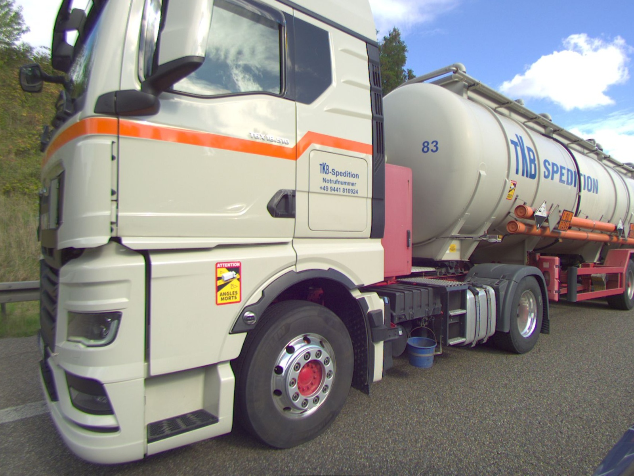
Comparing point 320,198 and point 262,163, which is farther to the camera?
point 320,198

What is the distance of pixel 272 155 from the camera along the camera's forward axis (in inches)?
103

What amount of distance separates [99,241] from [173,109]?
0.80 m

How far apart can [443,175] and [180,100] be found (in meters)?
3.29

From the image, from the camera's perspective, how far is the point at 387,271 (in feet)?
12.4

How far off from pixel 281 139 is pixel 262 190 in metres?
0.37

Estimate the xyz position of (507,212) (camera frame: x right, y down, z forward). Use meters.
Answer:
(2.64, -0.33, 5.40)

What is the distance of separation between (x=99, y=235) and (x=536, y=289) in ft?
16.9

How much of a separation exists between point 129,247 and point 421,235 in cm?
377

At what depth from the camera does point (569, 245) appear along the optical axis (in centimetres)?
844

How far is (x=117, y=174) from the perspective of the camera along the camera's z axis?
2054 mm

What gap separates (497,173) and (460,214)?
0.71 meters

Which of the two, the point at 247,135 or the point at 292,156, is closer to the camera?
the point at 247,135

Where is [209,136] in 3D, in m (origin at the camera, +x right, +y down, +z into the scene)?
(-0.64, -0.58, 2.35)

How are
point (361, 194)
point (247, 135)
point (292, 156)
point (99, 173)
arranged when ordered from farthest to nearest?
point (361, 194) > point (292, 156) > point (247, 135) > point (99, 173)

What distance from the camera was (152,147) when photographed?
7.15ft

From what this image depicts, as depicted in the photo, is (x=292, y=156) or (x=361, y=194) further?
(x=361, y=194)

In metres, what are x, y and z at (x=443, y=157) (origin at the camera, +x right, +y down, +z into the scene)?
(1.50, -0.91, 4.59)

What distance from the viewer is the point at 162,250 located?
87.4 inches

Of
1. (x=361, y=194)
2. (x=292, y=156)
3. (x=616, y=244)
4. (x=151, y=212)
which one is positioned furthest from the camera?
(x=616, y=244)

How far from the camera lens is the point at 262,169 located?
2.59 meters

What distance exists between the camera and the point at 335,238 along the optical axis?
3010 mm

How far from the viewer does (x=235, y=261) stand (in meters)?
2.44
